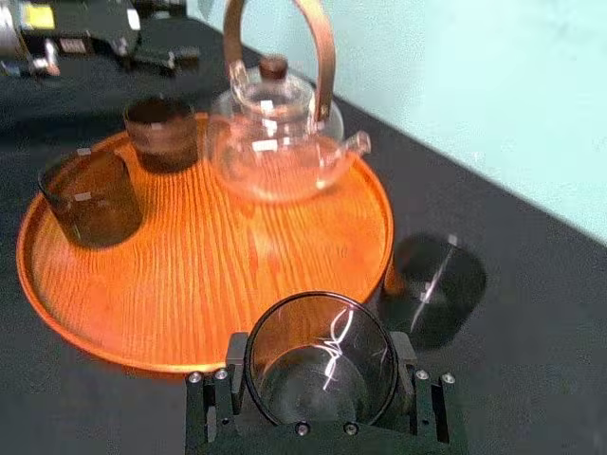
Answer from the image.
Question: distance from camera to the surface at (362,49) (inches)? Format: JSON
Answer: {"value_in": 20.5}

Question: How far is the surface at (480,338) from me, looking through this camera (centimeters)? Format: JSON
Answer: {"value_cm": 28.8}

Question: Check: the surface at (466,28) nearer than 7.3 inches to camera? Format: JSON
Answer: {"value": false}

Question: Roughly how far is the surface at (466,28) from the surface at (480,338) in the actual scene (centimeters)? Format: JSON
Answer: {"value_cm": 32.7}

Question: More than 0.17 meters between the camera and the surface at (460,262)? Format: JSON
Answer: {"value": true}

